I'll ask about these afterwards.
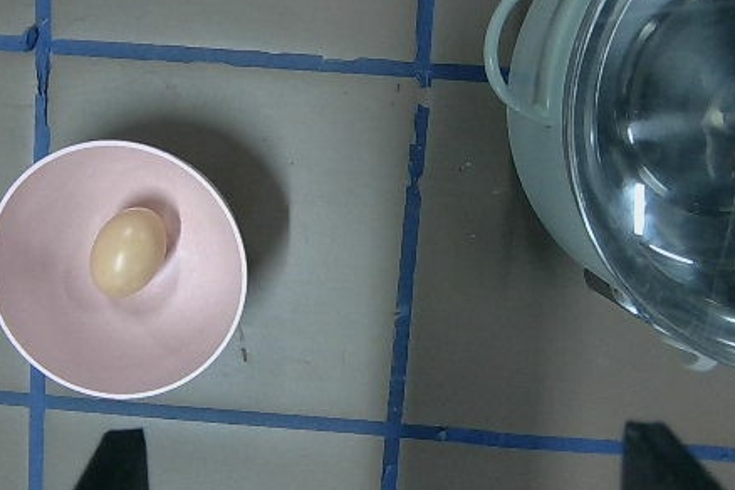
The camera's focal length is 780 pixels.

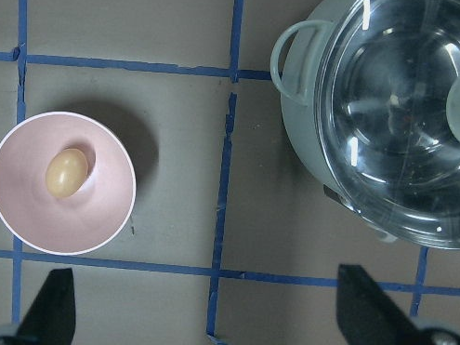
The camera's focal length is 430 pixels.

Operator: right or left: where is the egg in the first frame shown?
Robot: left
